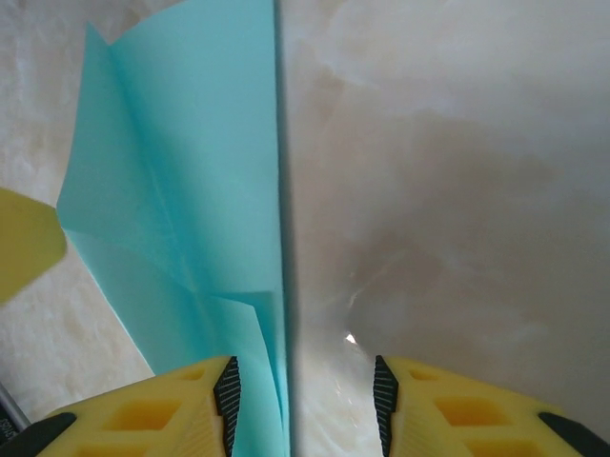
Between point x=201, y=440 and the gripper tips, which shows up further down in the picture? Point x=201, y=440.
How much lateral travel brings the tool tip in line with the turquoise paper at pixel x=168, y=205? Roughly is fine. Left by 57 mm.
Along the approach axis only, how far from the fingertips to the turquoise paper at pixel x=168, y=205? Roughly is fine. 76 mm.
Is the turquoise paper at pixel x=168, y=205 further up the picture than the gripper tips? Yes.
